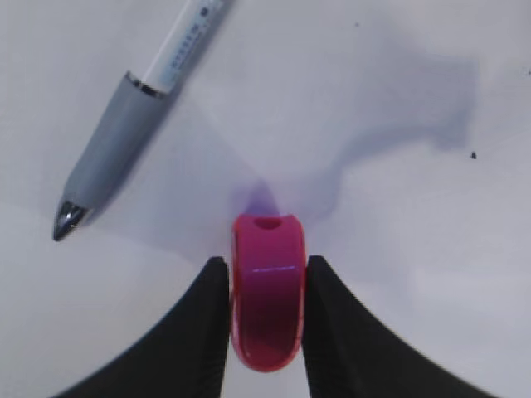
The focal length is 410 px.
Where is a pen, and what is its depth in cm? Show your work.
Location: (124, 150)
Opposite edges: (110, 101), (156, 129)
Size in the image = √((156 − 110)² + (129 − 101)²) = 54 px
Actual size ≈ 1.6 cm
Distance from the camera = focal length × actual size / size in the image = 410 × 1.6 / 54 = 12.1 cm
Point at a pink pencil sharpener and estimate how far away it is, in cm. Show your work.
Location: (267, 290)
Opposite edges: (266, 371), (270, 216)
Size in the image = √((270 − 266)² + (371 − 216)²) = 155 px
Actual size ≈ 4.2 cm
Distance from the camera = focal length × actual size / size in the image = 410 × 4.2 / 155 = 11.1 cm
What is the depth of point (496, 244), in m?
0.145
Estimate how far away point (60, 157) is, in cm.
12.1
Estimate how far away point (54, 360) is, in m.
0.151
